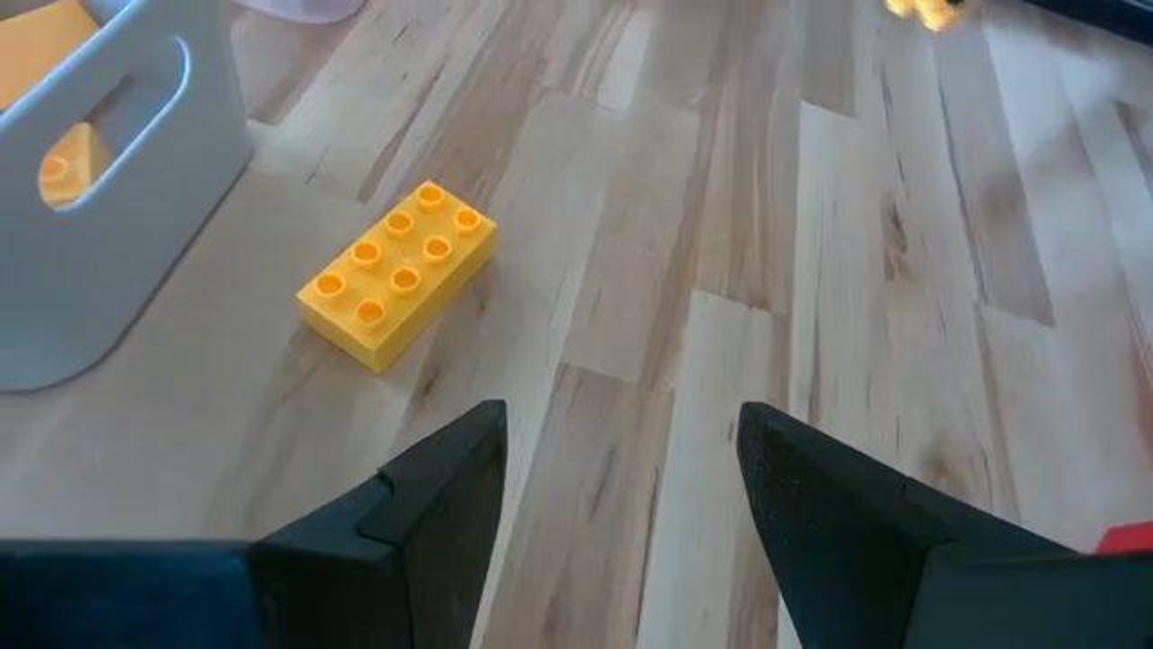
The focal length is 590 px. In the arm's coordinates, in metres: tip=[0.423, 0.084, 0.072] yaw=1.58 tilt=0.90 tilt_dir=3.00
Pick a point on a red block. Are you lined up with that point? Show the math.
Red block: pixel (1126, 538)
Where the gripper would land if it went straight down: (564, 529)
Error right in the image ≈ 0.209 m
Error up in the image ≈ 0.004 m
Image right, in the arm's axes = (cos(yaw), sin(yaw)) = (cos(1.58), sin(1.58)) = (-0.009, 1.000)
Image up, in the arm's axes = (-sin(yaw), cos(yaw)) = (-1.000, -0.009)
Move = error right × image right + error up × image up = 0.209 × (-0.009, 1.000) + 0.004 × (-1.000, -0.009) = (-0.006, 0.209) m
New position = tip + move = (0.423, 0.084) + (-0.006, 0.209) = (0.417, 0.293) m
Distance to move = √((-0.006)² + 0.209²) = 0.209 m
Lined up (within 0.02 m)? 0.209 ≥ 0.02, so no
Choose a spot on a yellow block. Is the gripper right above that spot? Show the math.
Yellow block: pixel (386, 287)
Where the gripper would land if it went straight down: (564, 529)
Error right in the image ≈ -0.062 m
Error up in the image ≈ 0.068 m
Image right, in the arm's axes = (cos(yaw), sin(yaw)) = (cos(1.58), sin(1.58)) = (-0.009, 1.000)
Image up, in the arm's axes = (-sin(yaw), cos(yaw)) = (-1.000, -0.009)
Move = error right × image right + error up × image up = -0.062 × (-0.009, 1.000) + 0.068 × (-1.000, -0.009) = (-0.067, -0.063) m
New position = tip + move = (0.423, 0.084) + (-0.067, -0.063) = (0.356, 0.021) m
Distance to move = √((-0.067)² + (-0.063)²) = 0.092 m
Lined up (within 0.02 m)? 0.092 ≥ 0.02, so no
